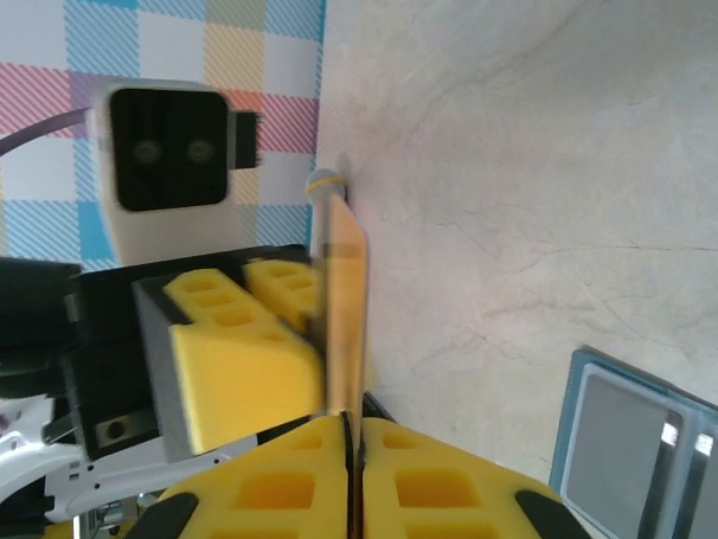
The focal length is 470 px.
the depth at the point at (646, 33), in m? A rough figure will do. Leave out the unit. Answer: 0.25
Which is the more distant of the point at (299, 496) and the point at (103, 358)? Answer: point at (103, 358)
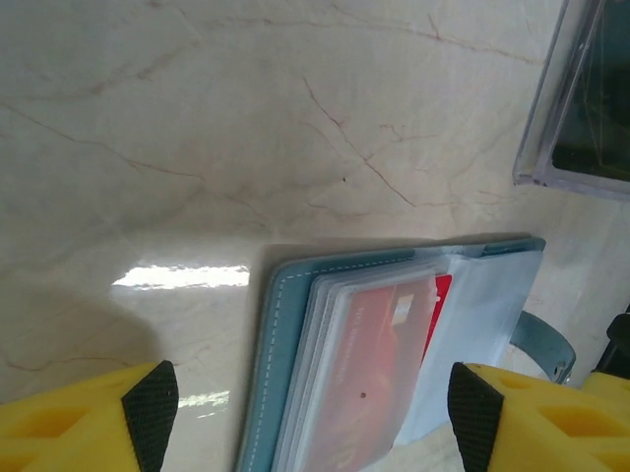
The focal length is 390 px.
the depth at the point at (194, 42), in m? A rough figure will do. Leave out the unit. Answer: 0.07
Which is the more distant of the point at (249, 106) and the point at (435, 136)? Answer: point at (435, 136)
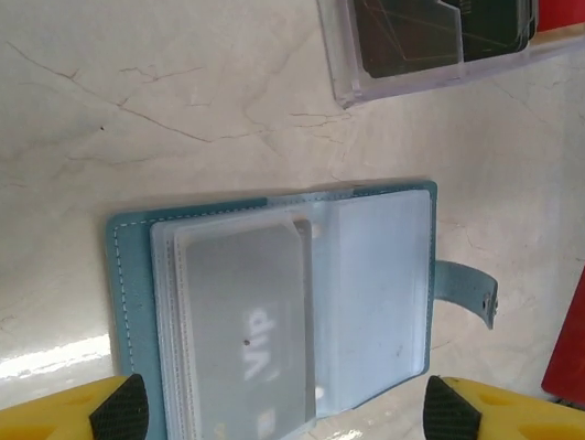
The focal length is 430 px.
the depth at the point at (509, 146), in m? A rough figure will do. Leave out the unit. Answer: 0.26
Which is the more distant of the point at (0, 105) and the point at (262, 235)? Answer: point at (262, 235)
